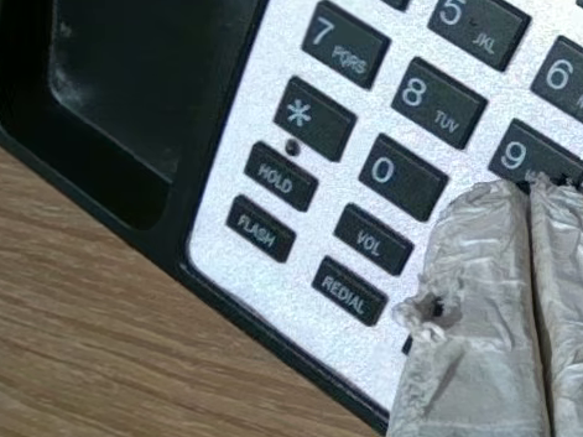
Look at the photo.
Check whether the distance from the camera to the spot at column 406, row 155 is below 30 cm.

yep

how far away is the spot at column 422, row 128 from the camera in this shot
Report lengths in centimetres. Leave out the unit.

13.0

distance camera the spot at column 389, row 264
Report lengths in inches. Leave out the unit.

5.4

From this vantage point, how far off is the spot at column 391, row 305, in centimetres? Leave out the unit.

14.0

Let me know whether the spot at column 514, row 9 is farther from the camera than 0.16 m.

nope

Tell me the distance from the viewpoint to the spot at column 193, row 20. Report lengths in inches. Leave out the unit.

6.4

